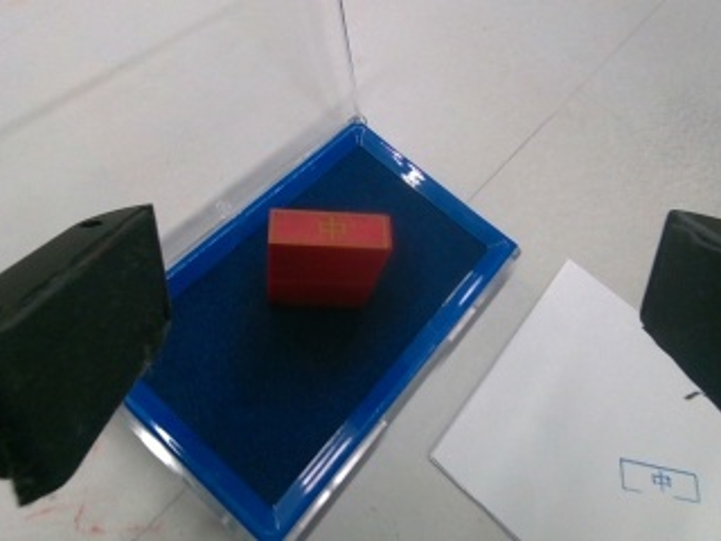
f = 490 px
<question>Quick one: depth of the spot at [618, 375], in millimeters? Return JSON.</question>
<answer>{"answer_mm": 185}</answer>
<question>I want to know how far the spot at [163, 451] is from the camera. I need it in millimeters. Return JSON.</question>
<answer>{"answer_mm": 139}</answer>
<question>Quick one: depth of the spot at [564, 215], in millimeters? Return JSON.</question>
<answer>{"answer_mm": 216}</answer>
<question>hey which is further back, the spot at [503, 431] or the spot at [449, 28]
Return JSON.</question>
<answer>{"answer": "spot at [449, 28]"}</answer>
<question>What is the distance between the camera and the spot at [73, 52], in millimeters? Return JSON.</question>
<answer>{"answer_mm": 210}</answer>
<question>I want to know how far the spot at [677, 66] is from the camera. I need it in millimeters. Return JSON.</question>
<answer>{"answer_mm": 280}</answer>
